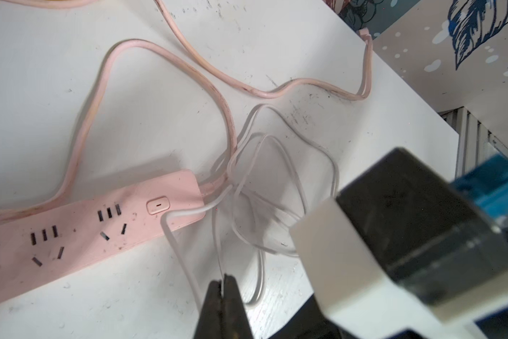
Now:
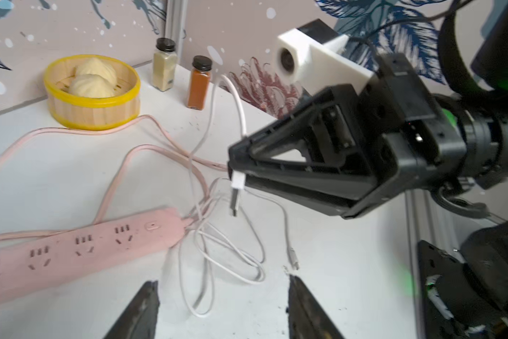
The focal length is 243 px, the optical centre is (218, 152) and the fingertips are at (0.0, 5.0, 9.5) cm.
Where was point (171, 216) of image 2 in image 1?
[186, 184]
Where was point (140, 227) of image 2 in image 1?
[139, 208]
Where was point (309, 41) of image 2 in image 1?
out of view
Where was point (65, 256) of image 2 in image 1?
[15, 269]
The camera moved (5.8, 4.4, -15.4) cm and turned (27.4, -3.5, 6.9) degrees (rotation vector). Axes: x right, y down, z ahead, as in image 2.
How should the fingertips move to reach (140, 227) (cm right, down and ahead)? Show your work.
Match in image 1: (139, 208)
Lens distortion: small
Corrected for the turn = (139, 208) rotated by (-27.4, 3.5, -6.9) degrees = (153, 368)
Parallax in y = 368 - 227 = 141 px
Pixels from centre = 368 - 152 = 216 px
Depth = (focal length * move down - pixels from centre * move ahead) / parallax = (243 * 4.4 - 216 * (-15.4)) / 141 = (1069.2 - (-3326.4)) / 141 = 4395.6 / 141 = 31.2 cm
Right of the camera: about -10.1 cm
Down from the camera: about 9.0 cm
From the fingertips = (right, down, depth) - fingertips = (-10.1, 9.0, 31.2) - (0.0, 5.0, 9.5) = (-10.1, 4.0, 21.7) cm
Between the fingers? no
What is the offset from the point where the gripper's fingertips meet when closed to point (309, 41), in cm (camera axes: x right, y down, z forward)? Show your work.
Match in image 1: out of view, so can't triangulate
Depth by eye: about 18.8 cm
Right of the camera: about 7.0 cm
Down from the camera: about -8.0 cm
From the fingertips = (right, down, depth) - fingertips = (7.0, -8.0, 18.8) - (0.0, 5.0, 9.5) = (7.0, -13.0, 9.3) cm
Between the fingers? no
